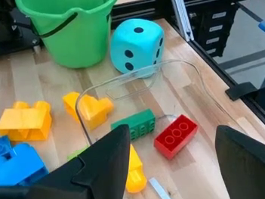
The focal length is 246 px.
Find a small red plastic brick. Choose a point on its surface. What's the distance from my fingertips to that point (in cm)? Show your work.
Where the fingertips would meet: at (175, 137), depth ≈ 11.0 cm
Small red plastic brick: at (175, 136), depth ≈ 35.1 cm
Ahead = object depth - fingertip depth = 35.1 - 11.0 = 24.1 cm
Right of the fingertips ≈ 2.2 cm
Down from the fingertips ≈ 4.1 cm
Distance = sqrt(ahead^2 + right^2 + down^2) = sqrt(24.1^2 + 2.2^2 + 4.1^2) = 24.5 cm
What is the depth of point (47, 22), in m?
0.373
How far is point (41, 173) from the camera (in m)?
0.316
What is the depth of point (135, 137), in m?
0.369
